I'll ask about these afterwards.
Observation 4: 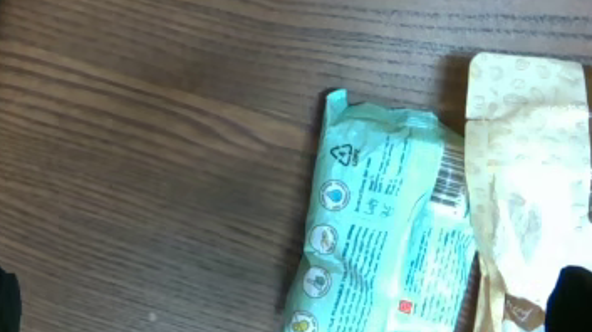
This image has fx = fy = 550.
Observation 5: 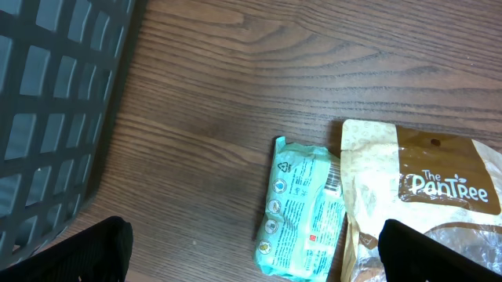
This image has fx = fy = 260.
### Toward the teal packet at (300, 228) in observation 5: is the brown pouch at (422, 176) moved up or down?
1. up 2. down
2

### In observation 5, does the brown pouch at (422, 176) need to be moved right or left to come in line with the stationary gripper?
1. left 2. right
1

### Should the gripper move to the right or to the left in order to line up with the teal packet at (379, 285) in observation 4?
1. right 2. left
1

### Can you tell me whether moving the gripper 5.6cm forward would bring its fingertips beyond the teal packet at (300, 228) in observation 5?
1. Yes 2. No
2

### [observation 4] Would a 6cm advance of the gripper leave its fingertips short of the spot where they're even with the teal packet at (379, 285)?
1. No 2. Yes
2

